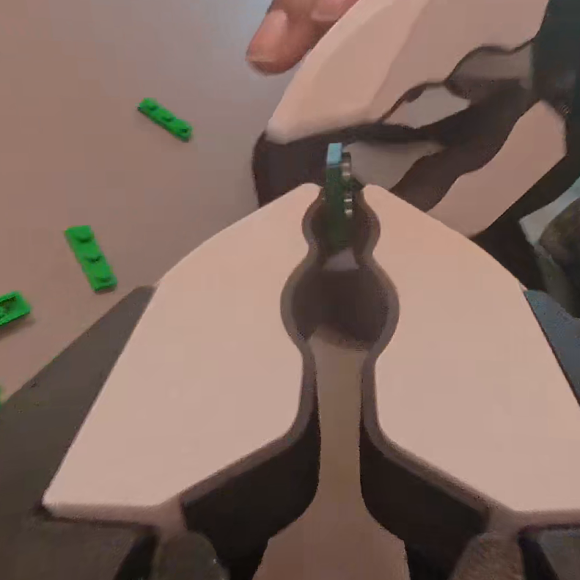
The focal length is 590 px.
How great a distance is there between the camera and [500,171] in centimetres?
16.2

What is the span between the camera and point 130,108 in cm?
25.5

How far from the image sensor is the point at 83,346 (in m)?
0.087

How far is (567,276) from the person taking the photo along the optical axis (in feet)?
1.356

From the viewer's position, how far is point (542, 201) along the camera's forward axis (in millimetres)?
181

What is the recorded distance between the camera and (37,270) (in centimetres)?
20.0

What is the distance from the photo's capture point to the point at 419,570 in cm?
21.7

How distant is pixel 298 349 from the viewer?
0.085 meters
